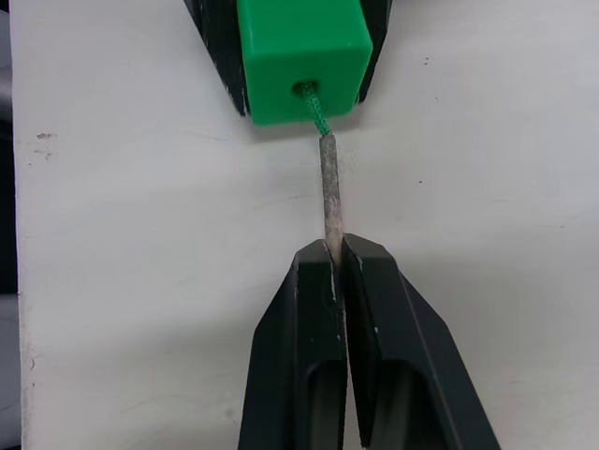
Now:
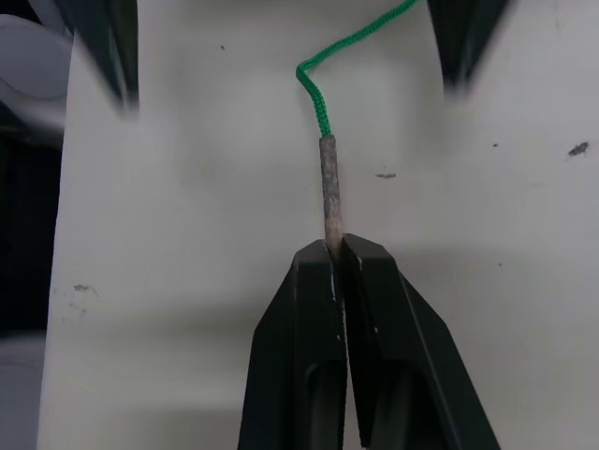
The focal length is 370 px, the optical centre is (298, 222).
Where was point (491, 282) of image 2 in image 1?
[417, 81]
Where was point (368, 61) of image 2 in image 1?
out of view
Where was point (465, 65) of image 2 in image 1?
moved
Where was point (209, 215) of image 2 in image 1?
[158, 65]
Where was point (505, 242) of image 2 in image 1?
[424, 49]
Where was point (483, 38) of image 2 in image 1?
out of view
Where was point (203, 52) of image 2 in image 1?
out of view
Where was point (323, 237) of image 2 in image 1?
moved
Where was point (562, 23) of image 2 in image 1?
out of view
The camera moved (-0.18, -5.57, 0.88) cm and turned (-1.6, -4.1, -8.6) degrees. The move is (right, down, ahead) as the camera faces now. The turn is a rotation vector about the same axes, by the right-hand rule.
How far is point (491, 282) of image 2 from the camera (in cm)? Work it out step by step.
Match in image 1: (417, 81)
Lens distortion: small
Corrected for the turn = (417, 81) rotated by (1.6, 4.1, 8.6) degrees = (470, 87)
Disparity in y = 87 − 282 = -195 px
Pixels from centre = 87 − 222 = -135 px
Depth = (focal length × move down − pixels from centre × move ahead) ÷ disparity = (370 × (-5.57) − (-135) × 0.88) ÷ (-195) = (-2060.9 − (-118.8)) ÷ (-195) = -1942.1 ÷ (-195) = 10.0 cm
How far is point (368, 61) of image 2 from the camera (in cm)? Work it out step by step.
Match in image 1: out of view, so can't triangulate
Depth by eye ≈ 11.4 cm
